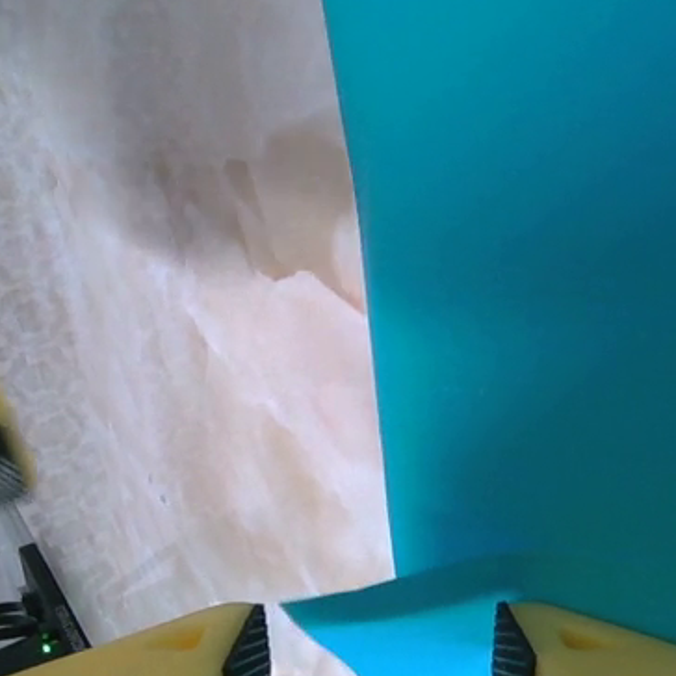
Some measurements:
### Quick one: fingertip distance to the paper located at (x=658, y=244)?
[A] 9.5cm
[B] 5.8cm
B

